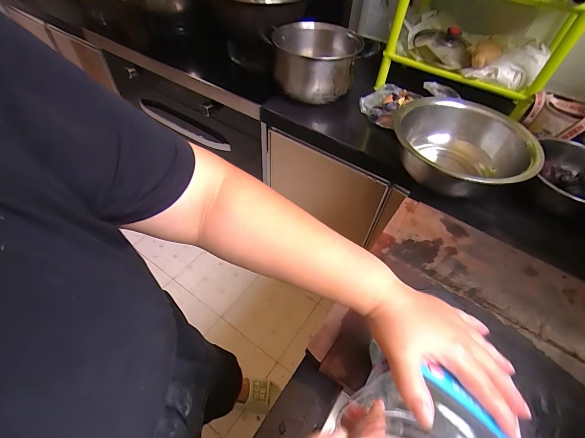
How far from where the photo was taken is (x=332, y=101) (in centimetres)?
85.1

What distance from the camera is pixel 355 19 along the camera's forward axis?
1.191 metres

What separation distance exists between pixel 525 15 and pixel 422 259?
0.914 meters

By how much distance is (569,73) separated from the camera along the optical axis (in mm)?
900

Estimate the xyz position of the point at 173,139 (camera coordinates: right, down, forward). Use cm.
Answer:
(-10.6, -7.1, 26.4)

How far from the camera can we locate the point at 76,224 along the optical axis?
0.197m

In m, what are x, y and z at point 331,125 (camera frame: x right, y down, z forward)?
(0.117, -0.279, 0.887)

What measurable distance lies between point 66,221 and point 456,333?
0.308 metres

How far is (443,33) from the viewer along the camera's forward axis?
87.2cm

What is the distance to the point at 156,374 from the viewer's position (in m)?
0.220

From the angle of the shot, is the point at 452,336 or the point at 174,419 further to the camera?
the point at 174,419

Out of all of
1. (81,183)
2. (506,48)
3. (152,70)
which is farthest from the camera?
(152,70)

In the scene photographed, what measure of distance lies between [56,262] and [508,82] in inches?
38.55

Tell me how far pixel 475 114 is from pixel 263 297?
1.058 metres

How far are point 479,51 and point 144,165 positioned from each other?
0.919 meters

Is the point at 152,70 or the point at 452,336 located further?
the point at 152,70

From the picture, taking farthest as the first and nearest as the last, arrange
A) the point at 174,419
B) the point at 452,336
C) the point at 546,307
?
the point at 546,307
the point at 174,419
the point at 452,336

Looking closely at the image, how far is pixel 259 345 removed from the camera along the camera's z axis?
1.202 m

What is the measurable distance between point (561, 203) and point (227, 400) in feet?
2.903

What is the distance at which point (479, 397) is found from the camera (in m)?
0.236

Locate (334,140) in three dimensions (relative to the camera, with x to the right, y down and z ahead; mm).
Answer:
(111, -206, 783)

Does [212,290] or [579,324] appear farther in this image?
[212,290]

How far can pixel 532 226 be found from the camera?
647 mm
